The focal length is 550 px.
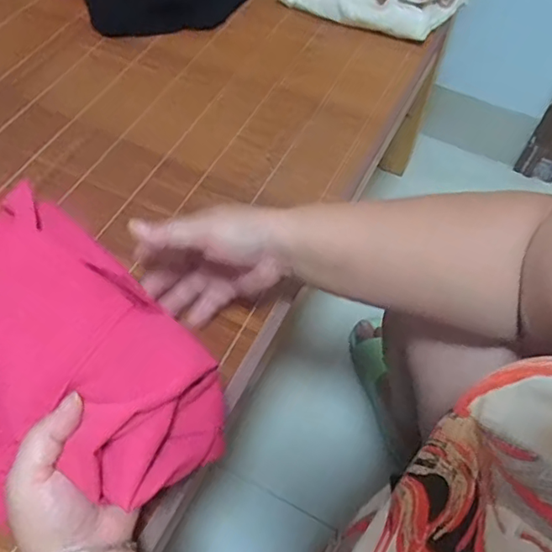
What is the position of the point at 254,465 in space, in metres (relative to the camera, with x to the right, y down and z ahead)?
(-0.031, 0.276, 0.814)

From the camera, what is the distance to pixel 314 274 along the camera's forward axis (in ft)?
1.358

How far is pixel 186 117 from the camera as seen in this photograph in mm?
646

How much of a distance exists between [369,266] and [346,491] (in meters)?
0.519

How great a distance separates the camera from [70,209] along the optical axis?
0.566 m

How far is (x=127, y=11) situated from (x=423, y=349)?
650 mm

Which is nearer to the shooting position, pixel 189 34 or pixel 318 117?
pixel 318 117

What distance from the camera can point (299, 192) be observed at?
22.45 inches

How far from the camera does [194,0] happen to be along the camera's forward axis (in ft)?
2.546

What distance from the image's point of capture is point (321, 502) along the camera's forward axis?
2.647 feet

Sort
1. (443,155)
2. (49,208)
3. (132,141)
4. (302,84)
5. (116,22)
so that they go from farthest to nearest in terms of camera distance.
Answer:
1. (443,155)
2. (116,22)
3. (302,84)
4. (132,141)
5. (49,208)

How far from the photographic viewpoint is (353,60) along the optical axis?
0.710 m

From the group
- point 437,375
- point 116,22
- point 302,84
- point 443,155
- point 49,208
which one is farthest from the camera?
point 443,155

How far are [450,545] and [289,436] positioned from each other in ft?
1.921

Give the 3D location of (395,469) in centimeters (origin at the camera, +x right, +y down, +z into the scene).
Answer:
(17.4, 28.1, 81.3)

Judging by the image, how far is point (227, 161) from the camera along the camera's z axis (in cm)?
59.5

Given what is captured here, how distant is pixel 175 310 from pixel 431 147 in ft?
3.084

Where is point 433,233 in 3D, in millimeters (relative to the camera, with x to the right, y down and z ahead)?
(113, -30, 393)

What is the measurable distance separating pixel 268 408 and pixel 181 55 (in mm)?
515

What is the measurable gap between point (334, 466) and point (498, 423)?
22.74 inches

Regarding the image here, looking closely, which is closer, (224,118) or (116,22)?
(224,118)

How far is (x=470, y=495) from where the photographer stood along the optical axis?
0.873 feet

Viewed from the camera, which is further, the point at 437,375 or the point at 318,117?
the point at 318,117
